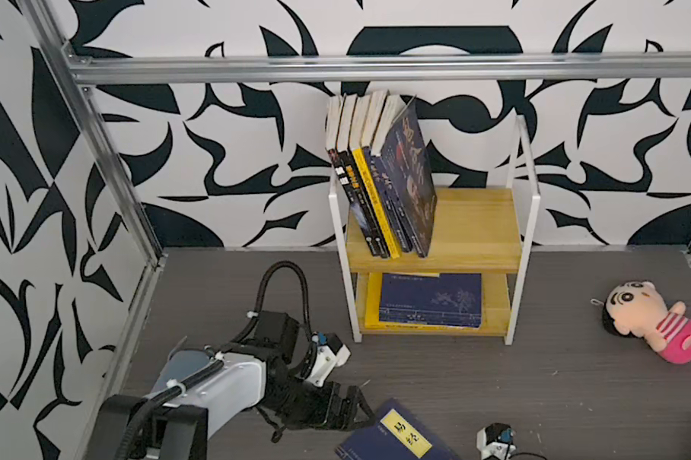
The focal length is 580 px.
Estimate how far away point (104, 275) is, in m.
1.112
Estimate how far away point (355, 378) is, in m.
1.073
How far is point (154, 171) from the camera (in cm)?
113.7
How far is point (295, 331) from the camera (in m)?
0.833
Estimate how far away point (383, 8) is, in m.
0.903
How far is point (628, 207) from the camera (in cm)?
121.9
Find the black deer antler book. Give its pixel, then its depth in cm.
(367, 207), 85.9 cm
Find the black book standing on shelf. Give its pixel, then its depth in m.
(337, 157), 0.798 m
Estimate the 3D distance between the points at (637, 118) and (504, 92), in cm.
25.0
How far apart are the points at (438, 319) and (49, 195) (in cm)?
67.4
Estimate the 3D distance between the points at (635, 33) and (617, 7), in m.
0.064
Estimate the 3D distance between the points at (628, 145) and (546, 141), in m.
0.161
